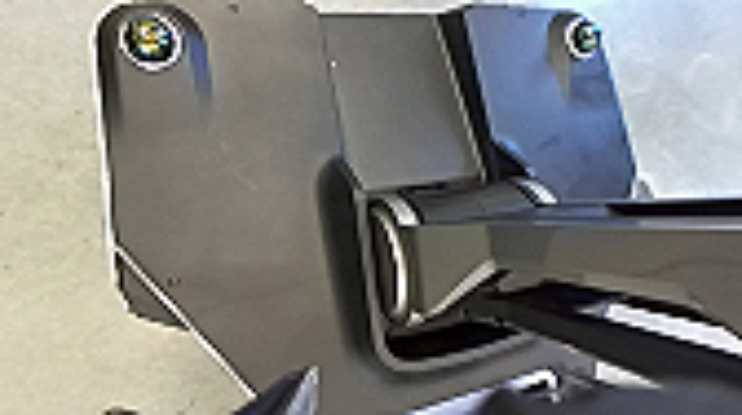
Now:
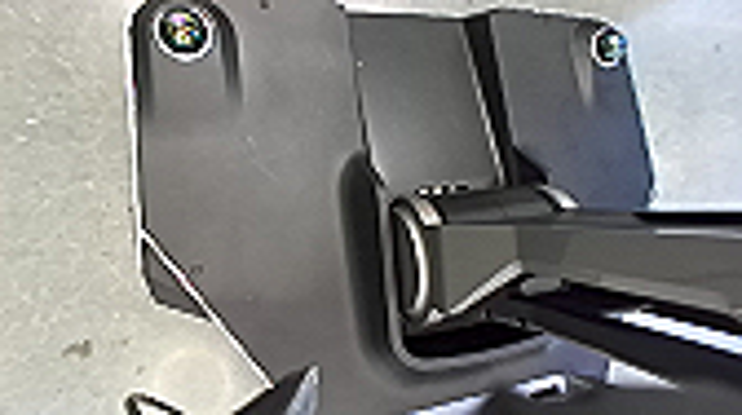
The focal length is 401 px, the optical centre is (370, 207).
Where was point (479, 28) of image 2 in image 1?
[453, 24]
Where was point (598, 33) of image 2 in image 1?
[573, 24]
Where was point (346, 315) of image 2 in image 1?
[329, 320]
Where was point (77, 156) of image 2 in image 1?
[51, 168]
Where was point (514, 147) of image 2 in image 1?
[492, 143]
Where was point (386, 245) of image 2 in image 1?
[364, 247]
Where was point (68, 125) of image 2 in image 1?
[41, 137]
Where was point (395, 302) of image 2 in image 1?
[377, 303]
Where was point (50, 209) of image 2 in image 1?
[26, 224]
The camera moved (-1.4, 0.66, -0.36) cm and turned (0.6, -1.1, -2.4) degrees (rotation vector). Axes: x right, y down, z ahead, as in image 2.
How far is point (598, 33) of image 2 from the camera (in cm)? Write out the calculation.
Match in image 1: (573, 24)
Lens distortion: small
Corrected for the turn = (573, 24) rotated by (-0.6, 1.1, 2.4) degrees = (589, 36)
Shift in x = 589 - 598 = -9 px, too small to triangulate
Depth: about 55.9 cm
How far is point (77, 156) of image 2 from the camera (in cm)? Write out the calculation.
Match in image 1: (51, 168)
Lens distortion: small
Corrected for the turn = (51, 168) rotated by (-0.6, 1.1, 2.4) degrees = (66, 160)
Shift in x = 66 - 77 = -11 px
Pixels from centre = 66 - 370 = -304 px
Depth = (focal length * move right - pixels from centre * move ahead) / shift = (401 * (-1.4) - (-304) * (-0.36)) / (-11) = (-561.4 - 109.44) / (-11) = -670.84 / (-11) = 61.0 cm
